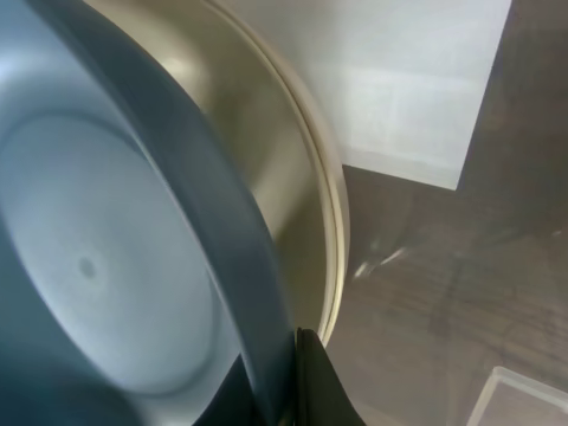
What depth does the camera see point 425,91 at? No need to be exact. It's roughly 16 centimetres from the lens.
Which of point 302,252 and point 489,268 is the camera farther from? I'd go with point 302,252.
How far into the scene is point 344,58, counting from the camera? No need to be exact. Maybe 17 centimetres.
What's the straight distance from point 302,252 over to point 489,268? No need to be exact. 8 centimetres
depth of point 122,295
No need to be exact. Estimated at 14 centimetres.
